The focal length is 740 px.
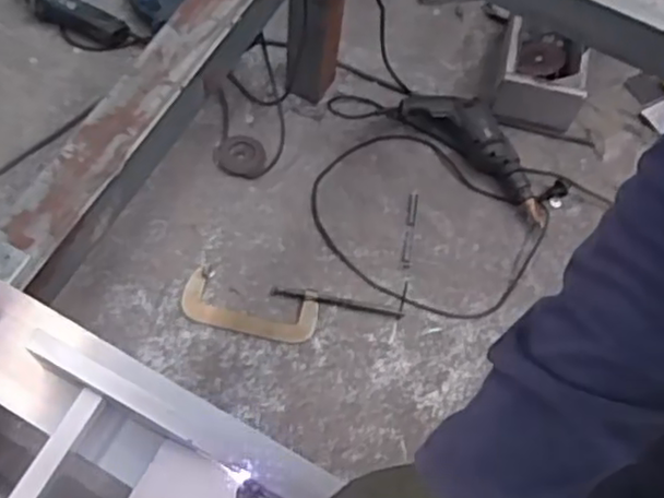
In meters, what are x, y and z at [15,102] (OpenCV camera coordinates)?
(-0.641, -0.298, 1.478)

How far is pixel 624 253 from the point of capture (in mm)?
350

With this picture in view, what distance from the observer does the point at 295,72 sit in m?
1.44

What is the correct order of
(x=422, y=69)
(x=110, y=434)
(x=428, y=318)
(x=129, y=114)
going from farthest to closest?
(x=422, y=69) > (x=428, y=318) > (x=129, y=114) > (x=110, y=434)

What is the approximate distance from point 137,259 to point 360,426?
0.49 meters

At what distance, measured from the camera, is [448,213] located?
142.0cm

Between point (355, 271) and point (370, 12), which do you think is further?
point (370, 12)

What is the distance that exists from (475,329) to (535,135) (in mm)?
434

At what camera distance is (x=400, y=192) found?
1435 millimetres

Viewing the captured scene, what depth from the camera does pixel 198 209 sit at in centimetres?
139.4

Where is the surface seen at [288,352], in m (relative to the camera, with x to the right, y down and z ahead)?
(-0.074, 0.178, 1.271)

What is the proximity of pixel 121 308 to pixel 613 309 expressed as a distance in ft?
3.48

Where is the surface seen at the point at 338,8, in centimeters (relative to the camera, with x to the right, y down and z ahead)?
(1.0, -42.9, 134.0)

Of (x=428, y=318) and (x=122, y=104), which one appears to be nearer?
(x=122, y=104)

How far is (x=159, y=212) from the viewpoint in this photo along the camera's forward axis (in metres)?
1.38

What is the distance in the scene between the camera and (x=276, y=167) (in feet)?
4.72

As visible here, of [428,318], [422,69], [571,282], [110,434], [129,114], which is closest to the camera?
[571,282]

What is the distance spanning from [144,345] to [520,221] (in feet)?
2.39

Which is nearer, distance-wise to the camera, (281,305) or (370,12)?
(281,305)

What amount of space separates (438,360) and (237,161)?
0.54 metres

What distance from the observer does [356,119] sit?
4.834 feet

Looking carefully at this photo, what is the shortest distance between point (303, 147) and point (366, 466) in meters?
0.62

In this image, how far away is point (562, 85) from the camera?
4.753 ft
